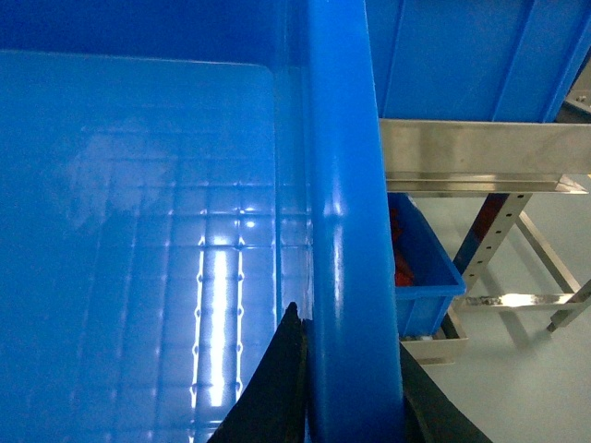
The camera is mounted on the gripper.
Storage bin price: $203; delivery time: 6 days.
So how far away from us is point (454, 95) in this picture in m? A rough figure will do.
0.45
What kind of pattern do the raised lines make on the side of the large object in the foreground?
A grid of rectangles
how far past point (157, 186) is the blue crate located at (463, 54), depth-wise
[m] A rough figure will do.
0.18
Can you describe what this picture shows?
It is a close view of a big, shiny blue plastic object with a thick rounded edge, with metal bars and more blue objects behind it above a pale floor.
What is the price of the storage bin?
The storage bin costs $203.
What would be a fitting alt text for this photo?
A large blue plastic surface with raised lines fills the foreground, with metal framing behind it on the right.
